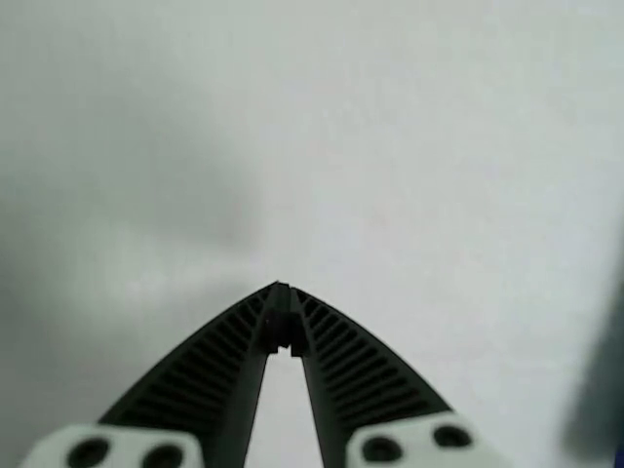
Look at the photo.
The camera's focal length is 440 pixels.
Checking: how far is pixel 325,102 from pixel 481,422, in inches?
5.1 inches.
How far off is pixel 476,258 from pixel 464,334, in inches?
1.1 inches.
Measured from the camera, is pixel 277,391 farther than pixel 325,102? Write 1 for yes and 0 for no.
1
